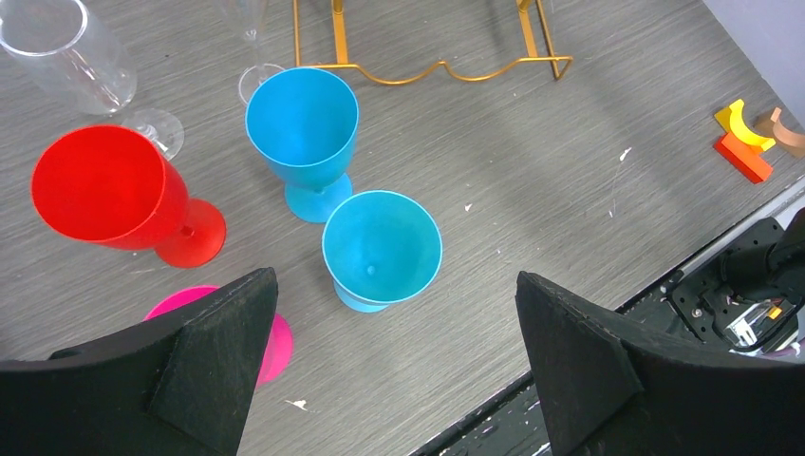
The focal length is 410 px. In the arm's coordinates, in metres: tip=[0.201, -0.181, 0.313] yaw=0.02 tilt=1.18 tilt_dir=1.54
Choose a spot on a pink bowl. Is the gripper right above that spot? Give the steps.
Pink bowl: pixel (280, 344)
Spot straight below the gripper: (357, 330)
Gap right in the image ~ -0.075 m
Gap up in the image ~ -0.015 m
Image right, in the arm's axes = (cos(yaw), sin(yaw)) = (cos(0.02), sin(0.02)) = (1.000, 0.020)
Image up, in the arm's axes = (-sin(yaw), cos(yaw)) = (-0.020, 1.000)
Move = gap right * image right + gap up * image up = -0.075 * (1.000, 0.020) + (-0.015) * (-0.020, 1.000) = (-0.075, -0.017) m
New position = tip + move = (0.201, -0.181) + (-0.075, -0.017) = (0.126, -0.198) m
Distance to move = sqrt((-0.075)**2 + (-0.017)**2) = 0.077 m
Lined up (within 0.02 m)? 0.077 >= 0.02, so no
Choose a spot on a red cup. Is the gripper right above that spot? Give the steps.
Red cup: pixel (113, 201)
Spot straight below the gripper: (357, 330)
Gap right in the image ~ -0.208 m
Gap up in the image ~ 0.093 m
Image right, in the arm's axes = (cos(yaw), sin(yaw)) = (cos(0.02), sin(0.02)) = (1.000, 0.020)
Image up, in the arm's axes = (-sin(yaw), cos(yaw)) = (-0.020, 1.000)
Move = gap right * image right + gap up * image up = -0.208 * (1.000, 0.020) + 0.093 * (-0.020, 1.000) = (-0.210, 0.089) m
New position = tip + move = (0.201, -0.181) + (-0.210, 0.089) = (-0.009, -0.092) m
Distance to move = sqrt((-0.210)**2 + 0.089**2) = 0.228 m
Lined up (within 0.02 m)? 0.228 >= 0.02, so no
